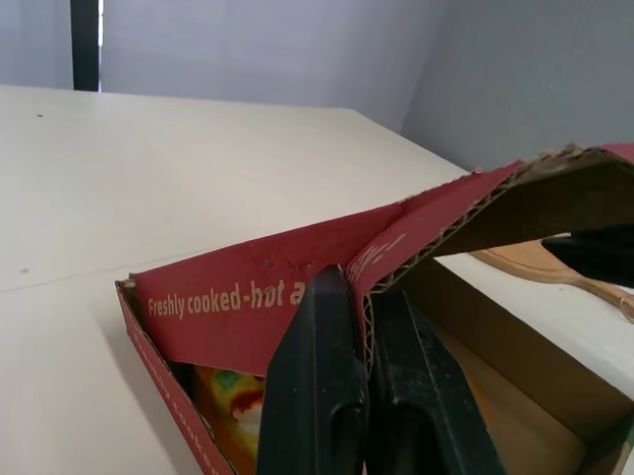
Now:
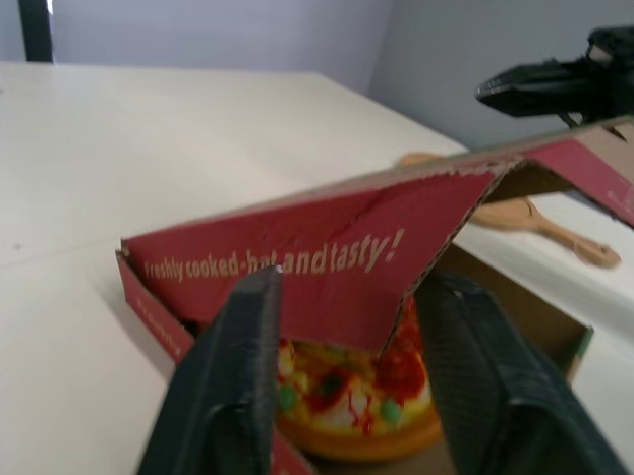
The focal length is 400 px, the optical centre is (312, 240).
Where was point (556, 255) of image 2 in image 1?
[599, 313]
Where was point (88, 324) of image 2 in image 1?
[82, 360]
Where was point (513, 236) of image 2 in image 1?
[547, 286]
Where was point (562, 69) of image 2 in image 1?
moved
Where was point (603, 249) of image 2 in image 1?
out of view
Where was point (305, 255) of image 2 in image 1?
hidden
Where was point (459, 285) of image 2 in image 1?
on the gripper
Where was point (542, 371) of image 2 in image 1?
on the gripper
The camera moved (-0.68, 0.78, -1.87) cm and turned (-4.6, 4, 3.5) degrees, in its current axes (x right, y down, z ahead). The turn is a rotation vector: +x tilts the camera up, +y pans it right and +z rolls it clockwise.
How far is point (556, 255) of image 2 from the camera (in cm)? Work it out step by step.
Match in image 1: (599, 313)
Lens distortion: small
Corrected for the turn = (599, 313) rotated by (4.6, -4, -3.5) degrees = (559, 262)
Shift in y = 262 - 255 = 7 px, too small to triangulate
Depth by eye ~ 47.8 cm
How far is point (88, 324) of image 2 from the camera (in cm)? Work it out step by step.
Match in image 1: (82, 360)
Lens distortion: small
Corrected for the turn = (82, 360) rotated by (4.6, -4, -3.5) degrees = (56, 345)
Shift in x = 56 - 88 = -32 px
Pixels from centre = 56 - 312 = -256 px
Depth = (focal length * move right - pixels from centre * move ahead) / shift = (400 * (-0.68) - (-256) * (-1.87)) / (-32) = (-272 - 478.72) / (-32) = -750.72 / (-32) = 23.5 cm
